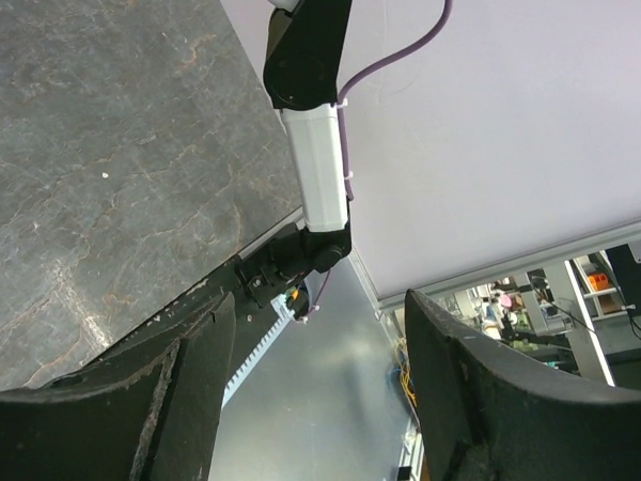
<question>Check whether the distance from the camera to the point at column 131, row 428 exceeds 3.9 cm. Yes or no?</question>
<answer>Yes.</answer>
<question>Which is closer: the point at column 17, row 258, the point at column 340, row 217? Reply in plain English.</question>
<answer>Going with the point at column 17, row 258.</answer>
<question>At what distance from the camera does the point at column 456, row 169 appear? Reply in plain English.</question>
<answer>81 cm from the camera.</answer>
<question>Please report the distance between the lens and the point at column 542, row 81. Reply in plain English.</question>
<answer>Close to 71 cm.</answer>
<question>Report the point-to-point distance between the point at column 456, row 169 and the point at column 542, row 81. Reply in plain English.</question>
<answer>approx 20 cm</answer>
